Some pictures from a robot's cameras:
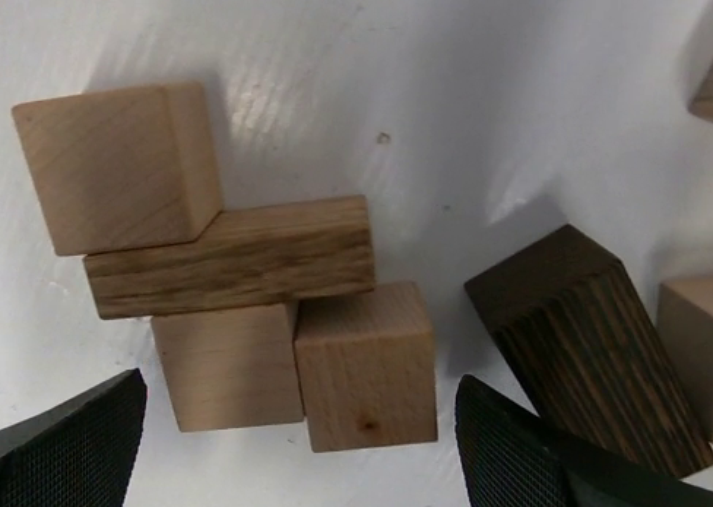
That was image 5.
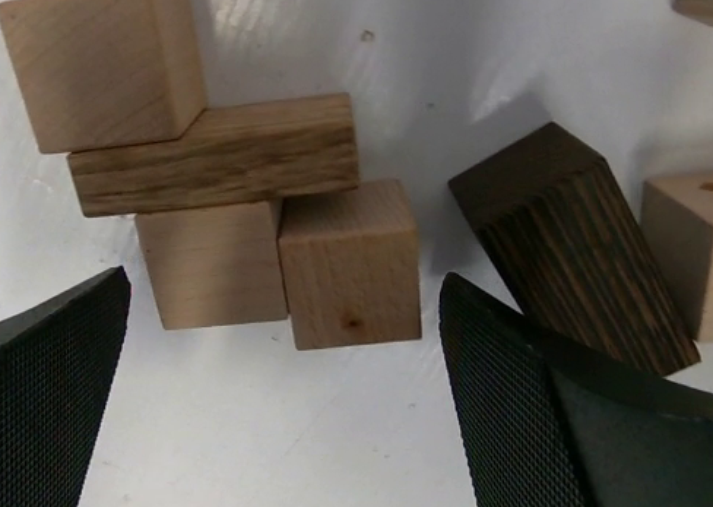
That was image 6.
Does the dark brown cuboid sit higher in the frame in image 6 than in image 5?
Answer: Yes.
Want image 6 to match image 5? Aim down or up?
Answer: Up.
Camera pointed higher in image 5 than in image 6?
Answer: Yes.
